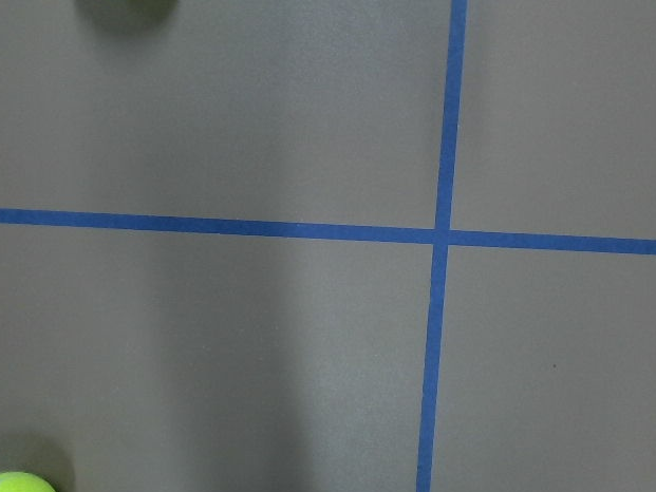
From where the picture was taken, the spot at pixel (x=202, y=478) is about 34.9 cm away.
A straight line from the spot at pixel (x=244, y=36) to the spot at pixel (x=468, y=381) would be 27.6 cm long.
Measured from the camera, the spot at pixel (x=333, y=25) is 31.4 cm away.
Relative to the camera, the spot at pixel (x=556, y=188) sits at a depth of 32.2 cm.
